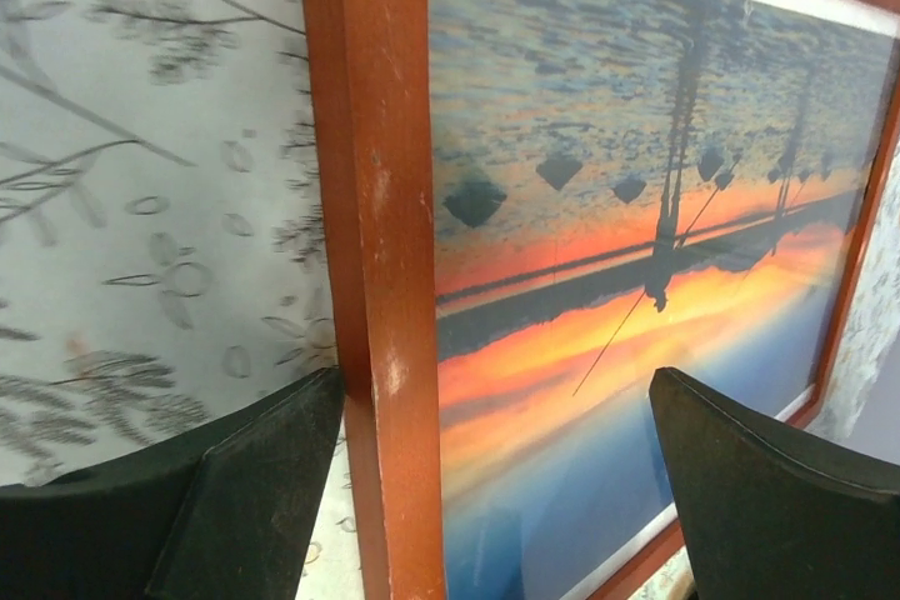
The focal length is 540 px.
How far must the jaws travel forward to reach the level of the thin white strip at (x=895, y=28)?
Around 28.9 centimeters.
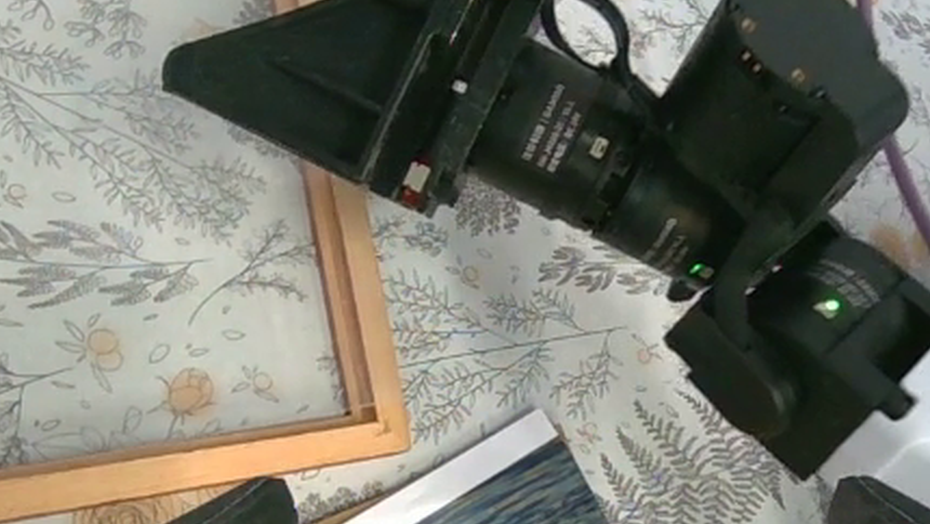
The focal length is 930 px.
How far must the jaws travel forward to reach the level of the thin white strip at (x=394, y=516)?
Around 13.2 centimeters.
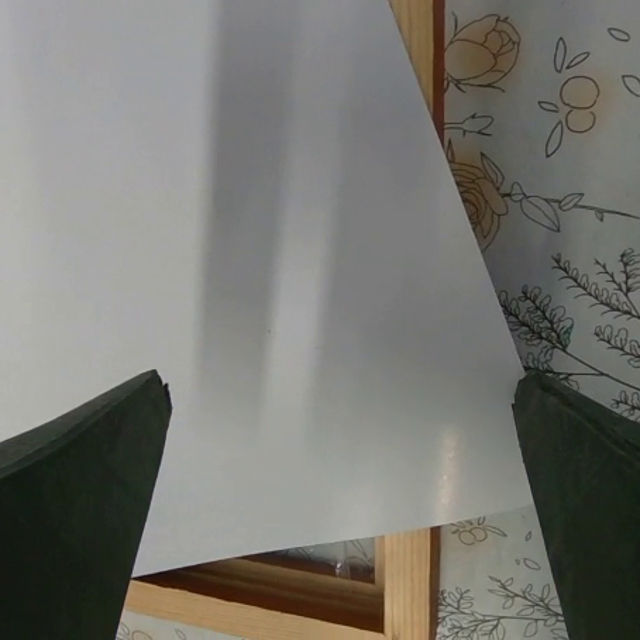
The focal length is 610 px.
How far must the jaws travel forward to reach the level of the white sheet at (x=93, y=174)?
Around 7.7 centimeters.
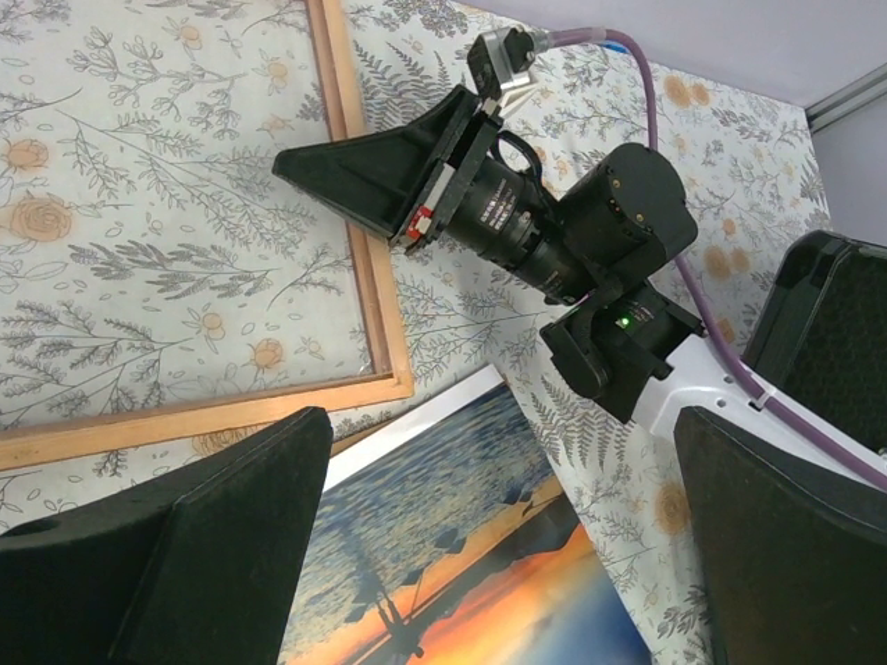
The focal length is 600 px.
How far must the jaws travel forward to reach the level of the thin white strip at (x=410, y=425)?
Around 13.8 centimeters.
